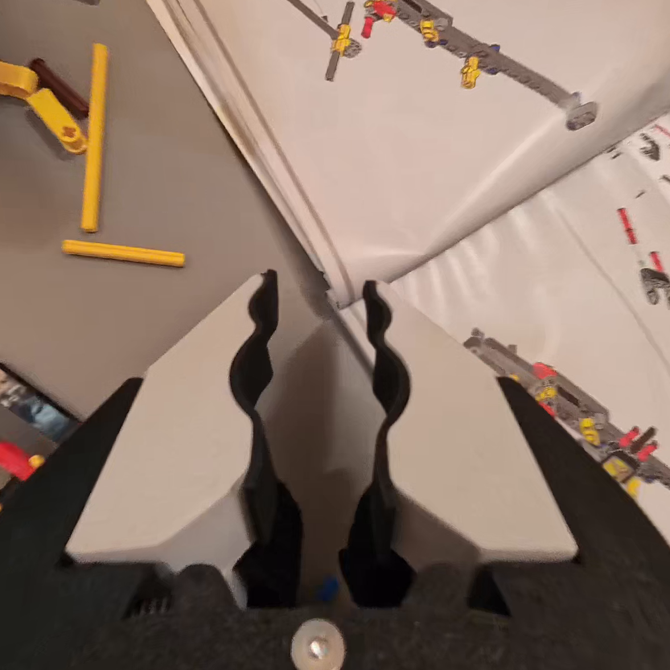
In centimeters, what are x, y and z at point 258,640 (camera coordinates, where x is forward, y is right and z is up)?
(5.0, -0.8, -3.3)

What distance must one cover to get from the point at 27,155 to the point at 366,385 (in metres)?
0.145

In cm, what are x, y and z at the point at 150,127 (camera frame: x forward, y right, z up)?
(16.9, -6.9, 7.7)

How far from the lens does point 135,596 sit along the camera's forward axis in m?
0.058

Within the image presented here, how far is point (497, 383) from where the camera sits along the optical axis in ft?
0.304

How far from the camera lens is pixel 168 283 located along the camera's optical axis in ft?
0.531

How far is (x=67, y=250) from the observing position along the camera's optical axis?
152 millimetres

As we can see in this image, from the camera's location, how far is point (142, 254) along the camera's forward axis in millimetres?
157

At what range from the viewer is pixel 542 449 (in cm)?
7.9

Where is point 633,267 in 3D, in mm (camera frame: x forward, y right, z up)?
(200, 129, 29)

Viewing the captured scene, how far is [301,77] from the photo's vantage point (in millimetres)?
179

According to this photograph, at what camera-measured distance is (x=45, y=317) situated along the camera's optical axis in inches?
5.96

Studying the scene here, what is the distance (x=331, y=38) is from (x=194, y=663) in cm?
20.7

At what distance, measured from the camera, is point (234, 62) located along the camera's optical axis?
176 mm
